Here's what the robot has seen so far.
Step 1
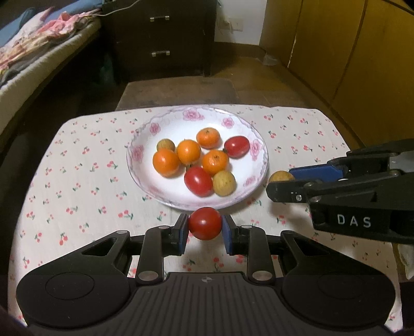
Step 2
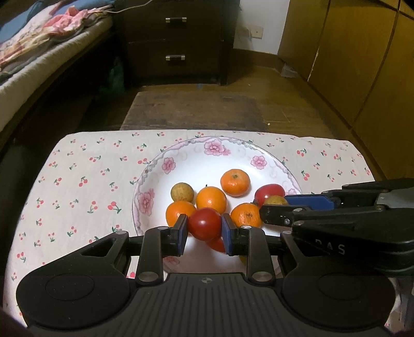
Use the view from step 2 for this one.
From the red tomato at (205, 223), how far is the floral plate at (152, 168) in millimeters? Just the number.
106
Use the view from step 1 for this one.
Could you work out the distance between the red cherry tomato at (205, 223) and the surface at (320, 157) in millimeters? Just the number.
266
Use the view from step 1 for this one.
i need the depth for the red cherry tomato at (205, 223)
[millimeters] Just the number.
143
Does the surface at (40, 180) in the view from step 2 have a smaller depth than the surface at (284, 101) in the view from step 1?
yes
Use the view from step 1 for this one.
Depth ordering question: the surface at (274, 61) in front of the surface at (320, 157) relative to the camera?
no
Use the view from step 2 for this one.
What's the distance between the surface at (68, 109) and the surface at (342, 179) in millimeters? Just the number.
629
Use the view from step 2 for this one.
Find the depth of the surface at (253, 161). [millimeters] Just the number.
252
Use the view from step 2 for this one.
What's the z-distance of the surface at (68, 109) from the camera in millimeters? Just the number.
391
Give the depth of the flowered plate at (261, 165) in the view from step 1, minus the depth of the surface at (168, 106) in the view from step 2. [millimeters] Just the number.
-133
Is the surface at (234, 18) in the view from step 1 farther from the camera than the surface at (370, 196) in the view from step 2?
yes
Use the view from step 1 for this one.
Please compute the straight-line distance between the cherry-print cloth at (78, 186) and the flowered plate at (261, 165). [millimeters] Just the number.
261
